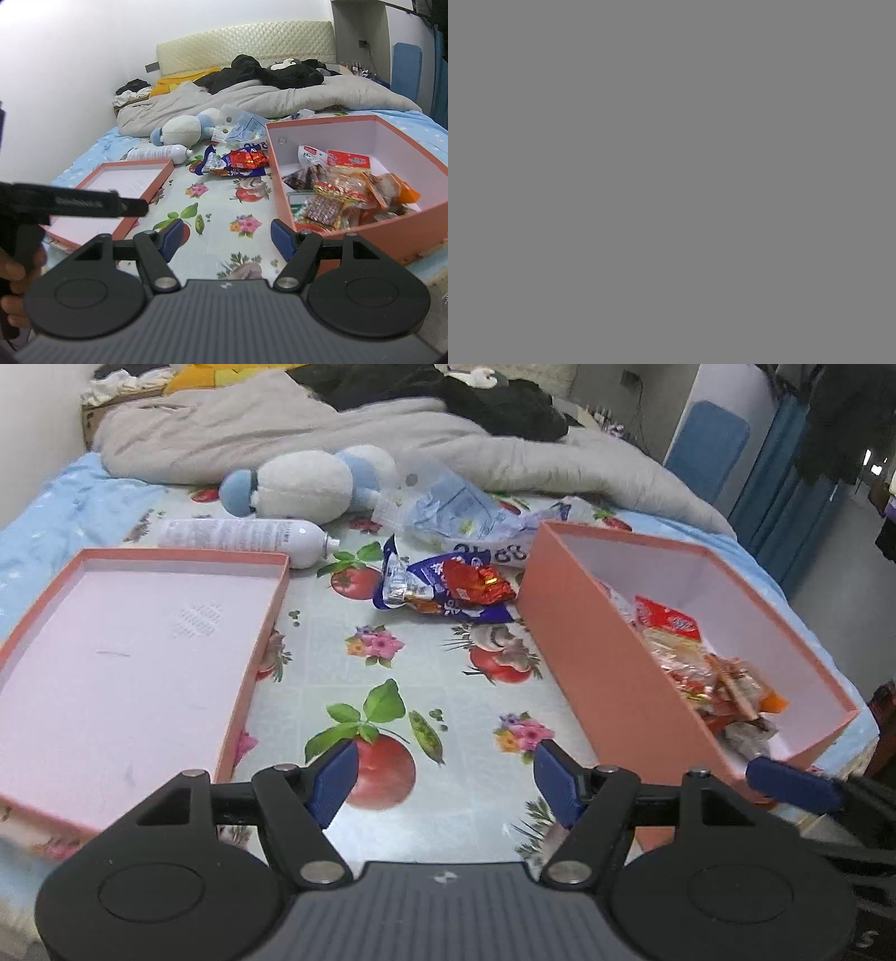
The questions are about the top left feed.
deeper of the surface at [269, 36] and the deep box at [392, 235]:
surface at [269, 36]
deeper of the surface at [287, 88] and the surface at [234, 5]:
surface at [234, 5]
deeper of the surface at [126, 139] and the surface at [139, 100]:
surface at [139, 100]
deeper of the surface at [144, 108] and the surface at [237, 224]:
surface at [144, 108]
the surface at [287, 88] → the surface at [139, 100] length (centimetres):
148
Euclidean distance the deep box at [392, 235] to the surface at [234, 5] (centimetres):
222
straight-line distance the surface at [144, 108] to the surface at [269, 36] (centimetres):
139
